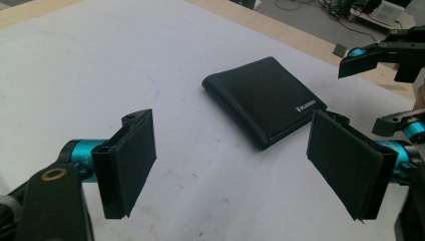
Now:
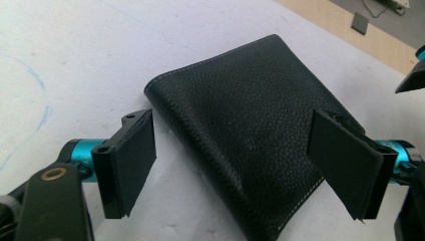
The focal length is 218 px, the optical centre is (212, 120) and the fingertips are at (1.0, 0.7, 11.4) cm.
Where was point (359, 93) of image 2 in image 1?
[326, 88]
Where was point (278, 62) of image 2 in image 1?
[273, 71]
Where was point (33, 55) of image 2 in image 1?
[148, 69]
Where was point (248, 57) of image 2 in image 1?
[255, 68]
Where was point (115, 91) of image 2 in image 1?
[186, 85]
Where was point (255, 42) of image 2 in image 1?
[259, 60]
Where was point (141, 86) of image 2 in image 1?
[199, 83]
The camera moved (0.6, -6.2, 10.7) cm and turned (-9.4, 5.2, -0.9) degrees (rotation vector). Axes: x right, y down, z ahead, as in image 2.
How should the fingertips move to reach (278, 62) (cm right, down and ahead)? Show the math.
In image 1: (273, 71)
Lens distortion: small
Corrected for the turn = (273, 71) rotated by (9.4, -5.2, 0.9) degrees = (256, 34)
Parallax in y = 34 − 62 = -28 px
Pixels from centre = 34 − 120 = -86 px
Depth = (focal length × move down − pixels from centre × move ahead) / parallax = (218 × (-6.2) − (-86) × 10.7) / (-28) = (-1351.6 − (-920.2)) / (-28) = -431.4 / (-28) = 15.4 cm
Right of the camera = (x − centre x) × depth / focal length = (278 − 212) × 15.4 / 218 = 4.7 cm
Down from the camera = (y − centre y) × depth / focal length = (62 − 120) × 15.4 / 218 = -4.1 cm
Offset = (right, down, depth) − fingertips = (4.7, -4.1, 15.4) − (1.0, 0.7, 11.4) = (3.7, -4.8, 4.0) cm
If I closed now, would that point be between the fingertips? no
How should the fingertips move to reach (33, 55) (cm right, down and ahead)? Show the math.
In image 1: (148, 69)
Lens distortion: small
Corrected for the turn = (148, 69) rotated by (9.4, -5.2, 0.9) degrees = (123, 26)
Parallax in x = 123 − 33 = 90 px
Pixels from centre = 123 − 212 = -89 px
Depth = (focal length × move right − pixels from centre × move ahead) / parallax = (218 × 0.6 − (-89) × 10.7) / 90 = (130.8 − (-952.3)) / 90 = 1083.1 / 90 = 12.0 cm
Right of the camera = (x − centre x) × depth / focal length = (33 − 212) × 12.0 / 218 = -9.9 cm
Down from the camera = (y − centre y) × depth / focal length = (55 − 120) × 12.0 / 218 = -3.6 cm
Offset = (right, down, depth) − fingertips = (-9.9, -3.6, 12.0) − (1.0, 0.7, 11.4) = (-10.9, -4.3, 0.6) cm
If I closed now, would that point be between the fingertips? no
